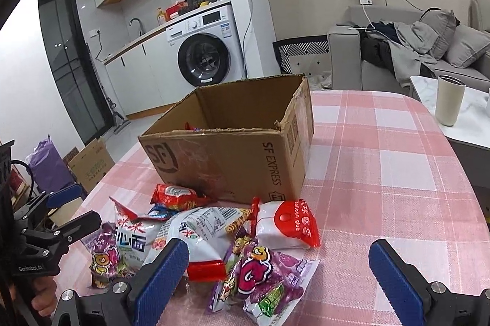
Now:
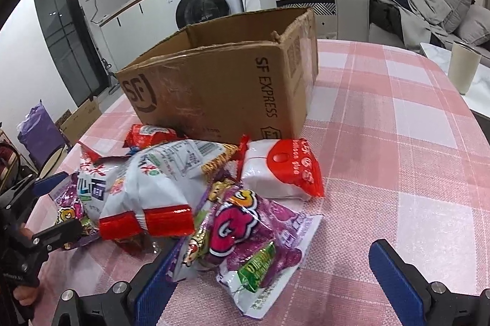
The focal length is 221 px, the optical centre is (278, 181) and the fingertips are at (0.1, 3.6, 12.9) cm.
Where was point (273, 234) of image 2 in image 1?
[282, 278]
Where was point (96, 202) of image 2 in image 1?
[137, 253]
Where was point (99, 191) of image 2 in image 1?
[139, 245]
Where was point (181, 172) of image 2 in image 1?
[211, 234]
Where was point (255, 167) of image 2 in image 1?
[266, 226]
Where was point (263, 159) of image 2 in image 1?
[272, 219]
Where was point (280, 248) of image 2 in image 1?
[288, 286]
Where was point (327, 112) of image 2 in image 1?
[322, 170]
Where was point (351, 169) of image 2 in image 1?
[342, 221]
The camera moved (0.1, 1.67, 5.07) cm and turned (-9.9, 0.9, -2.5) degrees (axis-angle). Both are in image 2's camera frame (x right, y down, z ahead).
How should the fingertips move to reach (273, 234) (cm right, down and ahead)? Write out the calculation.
Same point in image 1: (282, 278)
Lens distortion: small
Corrected for the turn = (282, 278) rotated by (9.9, -0.9, 2.5) degrees = (275, 235)
Shift in x = 275 − 273 = 2 px, too small to triangulate
Depth ≈ 11.2 cm
Right of the camera = (x − centre x) × depth / focal length = (273 − 278) × 11.2 / 221 = -0.3 cm
Down from the camera = (y − centre y) × depth / focal length = (234 − 181) × 11.2 / 221 = 2.7 cm
From the fingertips = (right, down, depth) − fingertips = (-0.3, 2.7, 11.2) − (0.1, 3.6, 12.9) = (-0.4, -0.9, -1.7) cm
Between the fingers? maybe
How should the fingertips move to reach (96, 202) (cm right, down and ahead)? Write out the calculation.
Same point in image 1: (137, 253)
Lens distortion: too large to triangulate
Depth ≈ 12.7 cm
Right of the camera ≈ -14.1 cm
Down from the camera ≈ 1.7 cm
From the fingertips = (right, down, depth) − fingertips = (-14.1, 1.7, 12.7) − (0.1, 3.6, 12.9) = (-14.2, -1.9, -0.2) cm
Between the fingers? no
